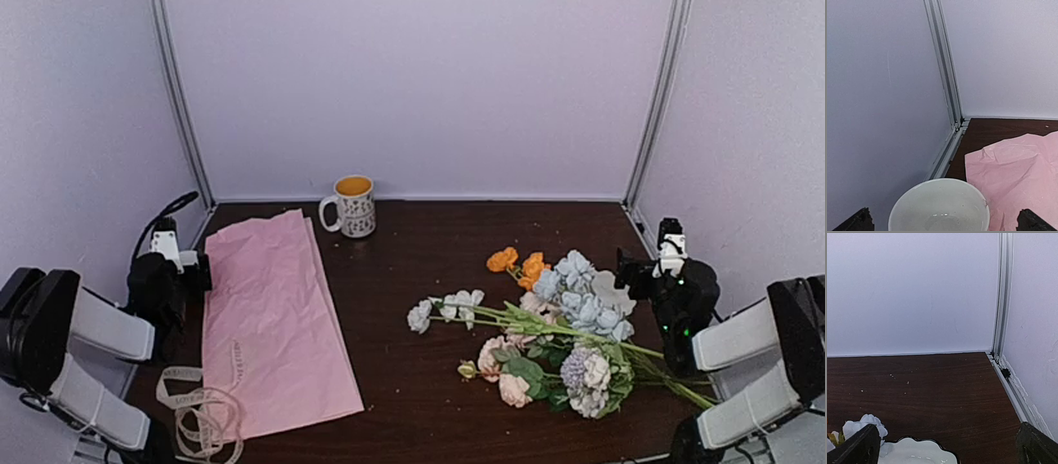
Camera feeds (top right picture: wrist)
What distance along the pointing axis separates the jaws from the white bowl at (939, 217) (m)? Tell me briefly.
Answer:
Still 0.090 metres.
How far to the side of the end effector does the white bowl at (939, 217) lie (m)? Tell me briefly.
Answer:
Close to 0.007 metres left.
